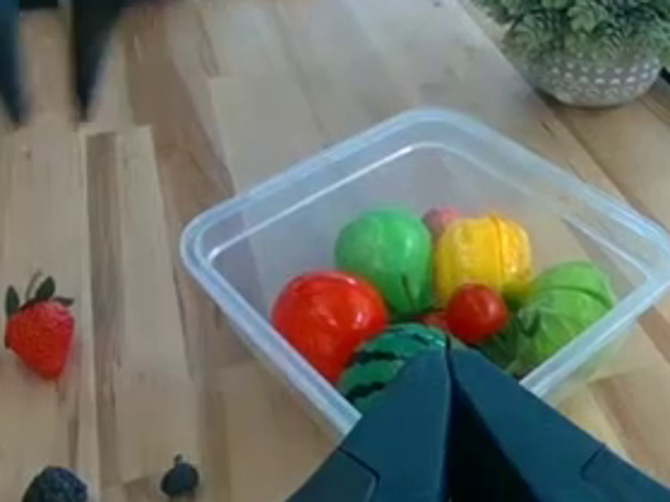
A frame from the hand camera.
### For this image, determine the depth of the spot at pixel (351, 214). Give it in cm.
41.9

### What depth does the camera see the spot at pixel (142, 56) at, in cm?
62.2

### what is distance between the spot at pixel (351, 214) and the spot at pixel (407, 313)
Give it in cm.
7.2

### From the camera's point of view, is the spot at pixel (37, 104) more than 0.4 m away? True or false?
true

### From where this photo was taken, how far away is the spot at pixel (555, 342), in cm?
32.3

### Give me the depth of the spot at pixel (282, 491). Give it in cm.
33.3

